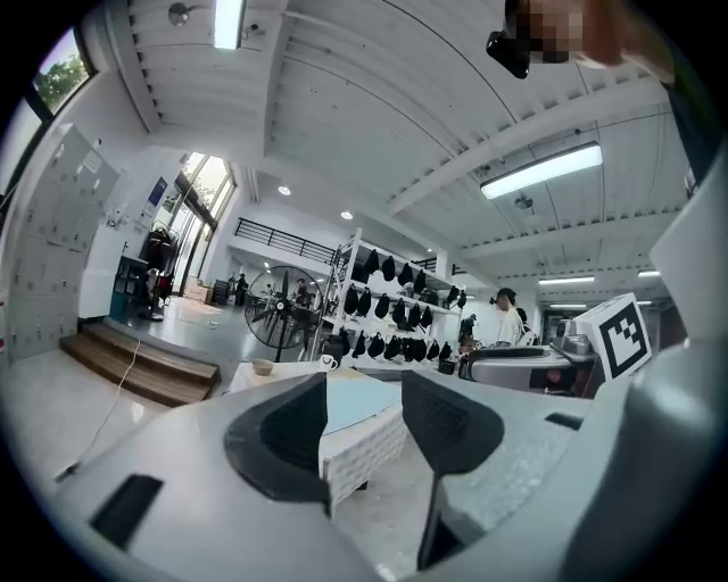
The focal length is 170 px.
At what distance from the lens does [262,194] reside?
5635mm

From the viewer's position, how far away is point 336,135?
4.926ft

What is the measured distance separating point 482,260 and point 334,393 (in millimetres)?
4259

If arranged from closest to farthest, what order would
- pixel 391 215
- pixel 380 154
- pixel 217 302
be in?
pixel 380 154 < pixel 391 215 < pixel 217 302

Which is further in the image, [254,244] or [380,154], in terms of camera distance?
[254,244]

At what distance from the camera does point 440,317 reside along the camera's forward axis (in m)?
2.92

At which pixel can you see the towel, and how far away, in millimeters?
(358, 400), 715 millimeters

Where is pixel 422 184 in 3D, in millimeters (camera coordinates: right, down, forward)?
(708, -1301, 1902)

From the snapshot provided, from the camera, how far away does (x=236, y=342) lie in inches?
85.94

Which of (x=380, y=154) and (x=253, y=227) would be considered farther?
(x=253, y=227)

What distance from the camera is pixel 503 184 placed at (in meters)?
1.24

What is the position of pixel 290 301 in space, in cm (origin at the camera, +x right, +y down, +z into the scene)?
(-72.5, 12.9, 157.3)

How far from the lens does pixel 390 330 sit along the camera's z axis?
1883 mm

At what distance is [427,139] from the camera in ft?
4.41

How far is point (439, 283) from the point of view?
2451mm

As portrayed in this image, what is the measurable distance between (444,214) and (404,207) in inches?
29.46

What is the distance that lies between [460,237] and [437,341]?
2086 mm

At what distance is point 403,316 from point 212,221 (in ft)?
20.14
